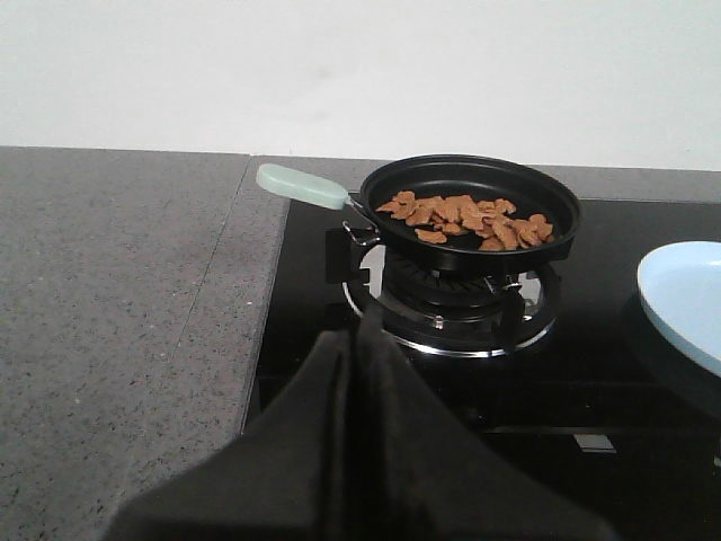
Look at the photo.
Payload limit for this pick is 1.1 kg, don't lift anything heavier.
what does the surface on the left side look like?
grey speckled countertop
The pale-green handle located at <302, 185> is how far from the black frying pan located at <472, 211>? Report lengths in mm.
138 mm
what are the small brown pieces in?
in the black frying pan
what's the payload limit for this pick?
1.1 kg
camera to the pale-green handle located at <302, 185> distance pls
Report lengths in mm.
374 mm
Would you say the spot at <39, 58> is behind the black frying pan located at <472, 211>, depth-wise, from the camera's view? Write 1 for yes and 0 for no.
1
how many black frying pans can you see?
There is one black frying pan.
